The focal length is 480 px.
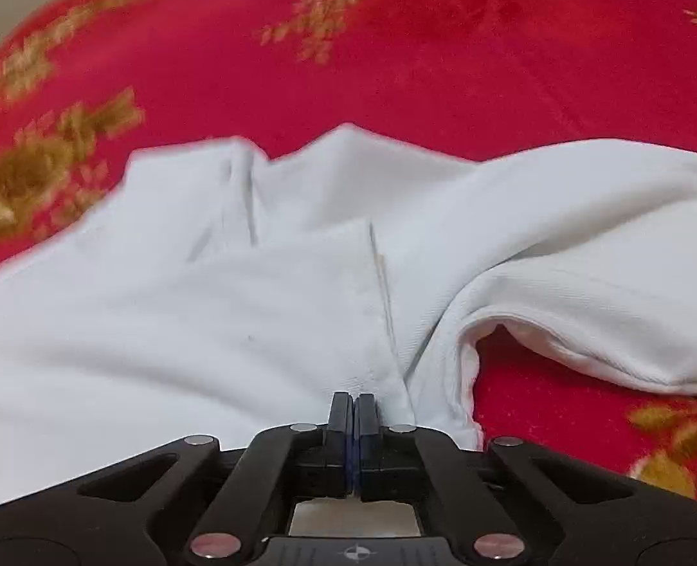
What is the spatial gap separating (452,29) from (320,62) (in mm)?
112

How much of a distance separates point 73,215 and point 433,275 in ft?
0.858

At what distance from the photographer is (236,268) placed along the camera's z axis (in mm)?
184

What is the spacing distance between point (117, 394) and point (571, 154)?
22.9cm

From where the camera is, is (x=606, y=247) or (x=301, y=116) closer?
(x=606, y=247)

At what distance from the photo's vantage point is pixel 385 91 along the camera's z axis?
0.305 metres

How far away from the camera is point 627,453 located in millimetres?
141

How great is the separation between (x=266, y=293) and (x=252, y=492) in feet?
0.360

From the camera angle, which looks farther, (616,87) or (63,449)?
(616,87)

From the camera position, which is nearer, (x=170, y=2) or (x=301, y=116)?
(x=301, y=116)

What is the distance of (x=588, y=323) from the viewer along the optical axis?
154mm

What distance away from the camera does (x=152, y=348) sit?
0.580 ft

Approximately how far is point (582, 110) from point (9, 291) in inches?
14.88

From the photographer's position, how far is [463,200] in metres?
0.197

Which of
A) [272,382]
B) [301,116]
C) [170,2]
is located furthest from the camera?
[170,2]

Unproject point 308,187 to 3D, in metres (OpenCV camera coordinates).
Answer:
(-0.018, -0.043, 0.215)

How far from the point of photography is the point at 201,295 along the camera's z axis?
0.183m

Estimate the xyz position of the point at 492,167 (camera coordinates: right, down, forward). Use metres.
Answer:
(0.067, -0.054, 0.214)

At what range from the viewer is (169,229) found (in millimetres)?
236

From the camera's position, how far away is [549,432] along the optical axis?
0.154 meters

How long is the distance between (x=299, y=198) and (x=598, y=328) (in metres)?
0.138

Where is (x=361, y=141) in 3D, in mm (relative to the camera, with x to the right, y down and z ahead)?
(6, -66, 218)

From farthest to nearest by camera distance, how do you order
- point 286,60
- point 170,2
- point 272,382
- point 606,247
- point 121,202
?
point 170,2, point 286,60, point 121,202, point 606,247, point 272,382
